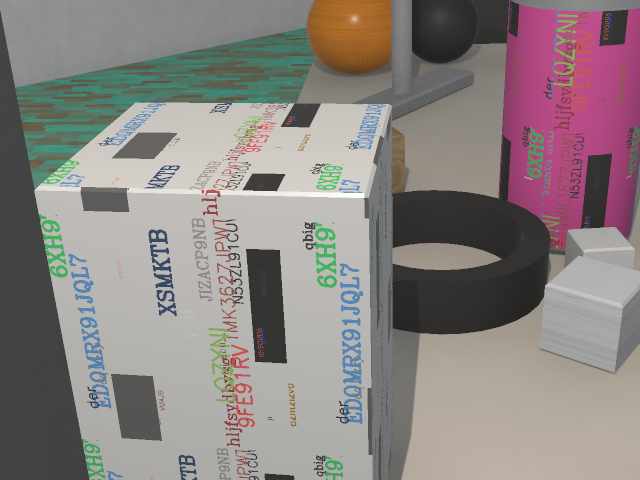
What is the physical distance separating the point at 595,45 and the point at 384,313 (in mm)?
195

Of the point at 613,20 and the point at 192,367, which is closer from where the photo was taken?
the point at 192,367

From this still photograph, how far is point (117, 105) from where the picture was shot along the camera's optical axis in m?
3.212

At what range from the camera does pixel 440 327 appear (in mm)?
360

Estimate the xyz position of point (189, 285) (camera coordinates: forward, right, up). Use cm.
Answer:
(20.4, -3.0, -1.1)

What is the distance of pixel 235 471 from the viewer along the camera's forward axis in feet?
0.741

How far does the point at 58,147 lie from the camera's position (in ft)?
9.193

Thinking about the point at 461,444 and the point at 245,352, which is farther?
the point at 461,444

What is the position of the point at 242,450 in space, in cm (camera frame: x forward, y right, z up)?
(22.3, -2.0, -5.4)

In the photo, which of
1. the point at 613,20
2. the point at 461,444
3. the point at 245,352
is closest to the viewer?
the point at 245,352

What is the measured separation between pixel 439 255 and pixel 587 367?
11.0 centimetres

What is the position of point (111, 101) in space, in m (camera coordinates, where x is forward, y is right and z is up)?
(3.263, -0.780, 0.518)

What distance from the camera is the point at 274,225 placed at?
0.635 ft

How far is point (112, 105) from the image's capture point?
10.546 ft

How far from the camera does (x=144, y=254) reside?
202mm

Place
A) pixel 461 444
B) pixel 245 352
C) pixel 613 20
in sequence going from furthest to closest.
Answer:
1. pixel 613 20
2. pixel 461 444
3. pixel 245 352

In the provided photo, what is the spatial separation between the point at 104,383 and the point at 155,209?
0.052 metres

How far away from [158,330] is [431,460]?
0.122m

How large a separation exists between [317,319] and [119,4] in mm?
3709

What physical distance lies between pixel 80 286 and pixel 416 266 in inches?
9.19

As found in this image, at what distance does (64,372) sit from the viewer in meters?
1.038

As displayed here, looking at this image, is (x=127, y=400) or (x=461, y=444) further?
(x=461, y=444)

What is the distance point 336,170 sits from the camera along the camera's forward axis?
20.1 centimetres
